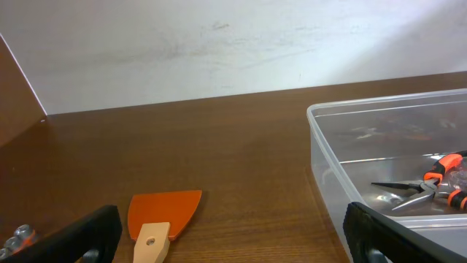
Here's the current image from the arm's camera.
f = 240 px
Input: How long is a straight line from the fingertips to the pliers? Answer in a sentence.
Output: Distance is 30.3 centimetres.
